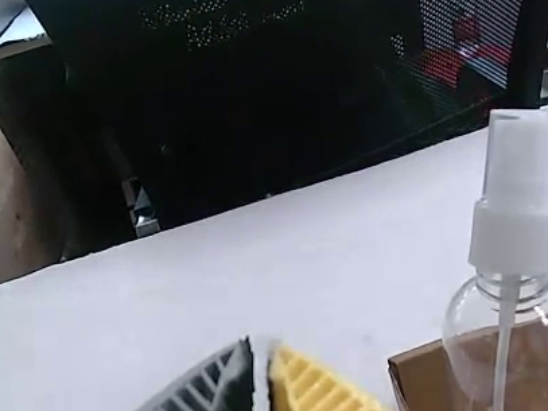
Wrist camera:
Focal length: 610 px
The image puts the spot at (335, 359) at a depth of 12.3 in.
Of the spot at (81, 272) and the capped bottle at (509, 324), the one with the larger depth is the spot at (81, 272).
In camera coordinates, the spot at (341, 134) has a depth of 26.8 in.
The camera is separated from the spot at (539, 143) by 6.2 in.
